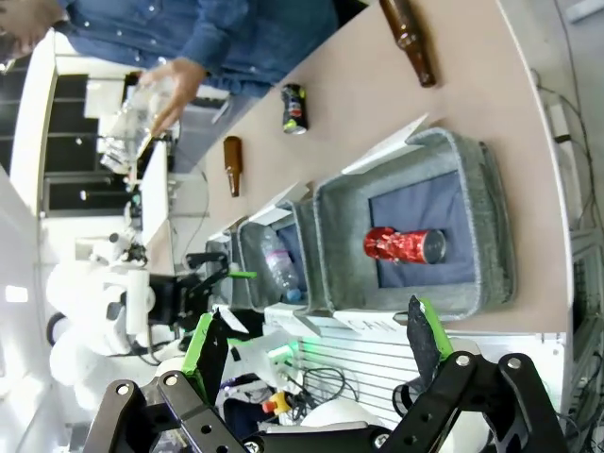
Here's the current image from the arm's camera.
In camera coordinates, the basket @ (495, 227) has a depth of 36.4 cm.
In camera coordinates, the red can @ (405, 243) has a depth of 48.4 cm.
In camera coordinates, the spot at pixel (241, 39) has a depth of 68.5 cm.
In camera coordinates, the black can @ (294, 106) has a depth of 73.5 cm.
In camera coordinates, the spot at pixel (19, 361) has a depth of 272.3 cm.
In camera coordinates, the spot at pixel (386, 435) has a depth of 7.7 cm.
